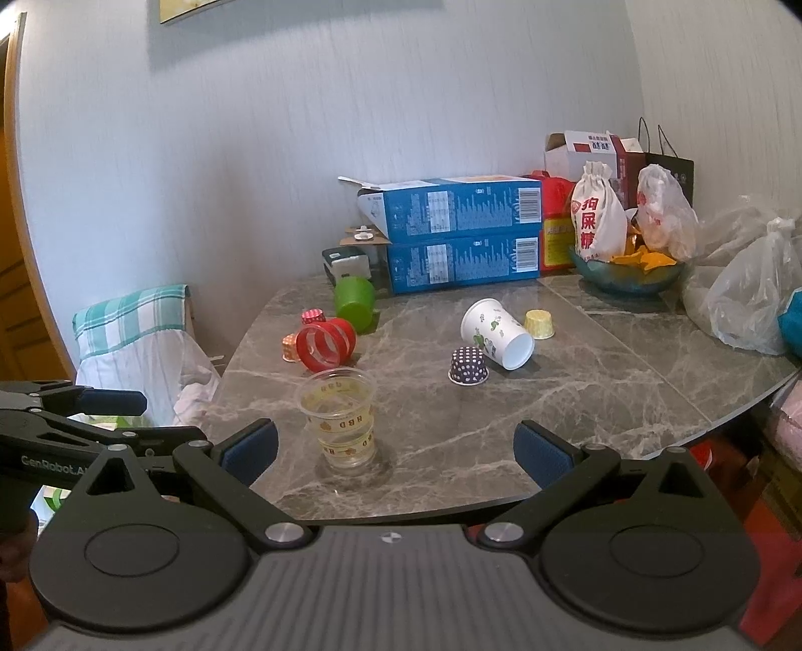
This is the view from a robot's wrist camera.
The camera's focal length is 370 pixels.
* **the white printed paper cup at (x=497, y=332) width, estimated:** 6 centimeters
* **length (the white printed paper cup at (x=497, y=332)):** 10 centimeters
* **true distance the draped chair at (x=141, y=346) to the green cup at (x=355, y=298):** 67 centimeters
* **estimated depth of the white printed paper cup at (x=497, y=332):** 42 centimeters
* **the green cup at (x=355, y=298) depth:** 57 centimeters
